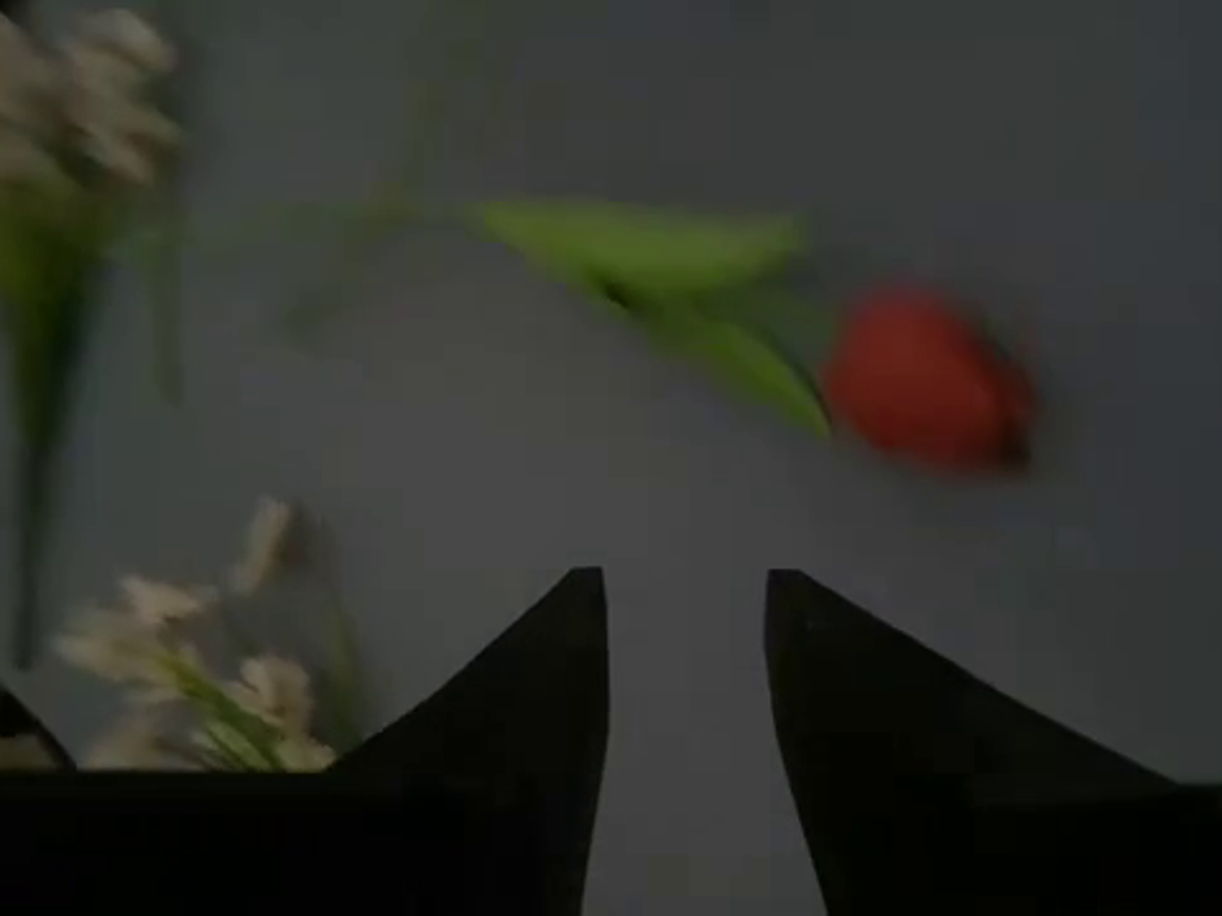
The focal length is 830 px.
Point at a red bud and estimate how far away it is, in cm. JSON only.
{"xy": [927, 391], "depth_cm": 17.2}
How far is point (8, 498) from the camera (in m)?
0.431
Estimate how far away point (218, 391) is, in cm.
34.1
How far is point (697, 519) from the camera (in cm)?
23.2
